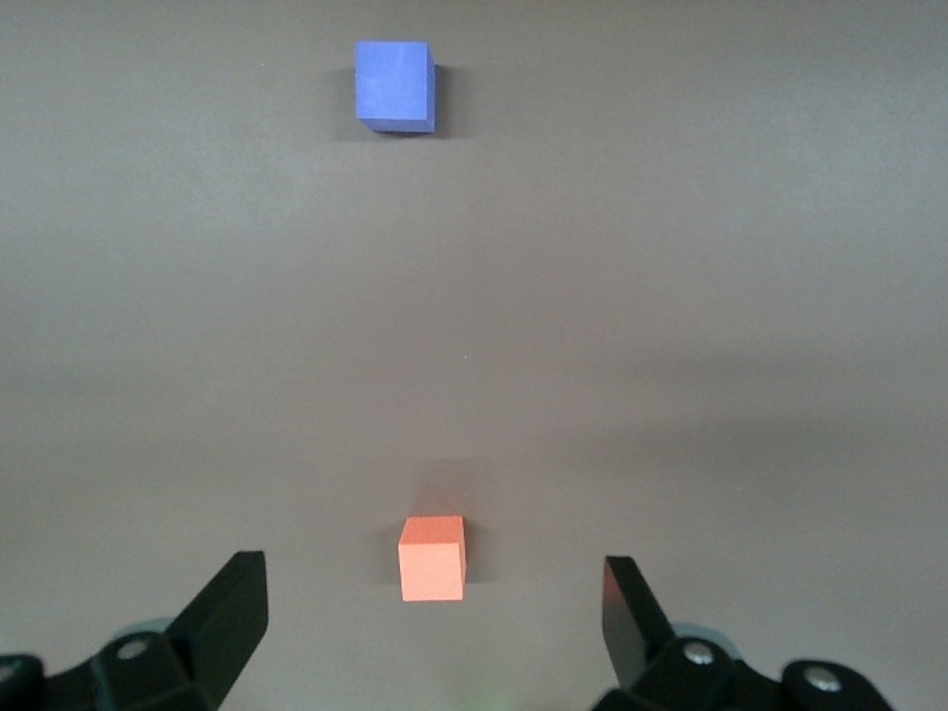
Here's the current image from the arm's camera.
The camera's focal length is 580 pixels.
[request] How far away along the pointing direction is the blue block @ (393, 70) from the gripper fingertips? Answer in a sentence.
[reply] Projected onto the approach axis, the distance from the fingertips to the blue block @ (393, 70) comes to 33.0 cm.
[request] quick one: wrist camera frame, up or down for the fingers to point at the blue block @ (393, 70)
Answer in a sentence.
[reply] For the jaws to point directly at the blue block @ (393, 70), the camera frame direction is up.
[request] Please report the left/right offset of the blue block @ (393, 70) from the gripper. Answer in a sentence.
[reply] For the fingers to line up with the blue block @ (393, 70), the hand should shift 5.4 cm to the left.
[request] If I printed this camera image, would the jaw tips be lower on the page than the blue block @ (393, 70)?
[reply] Yes.
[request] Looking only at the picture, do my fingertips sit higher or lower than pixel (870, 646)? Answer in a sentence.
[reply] The fingertips are higher in the picture.
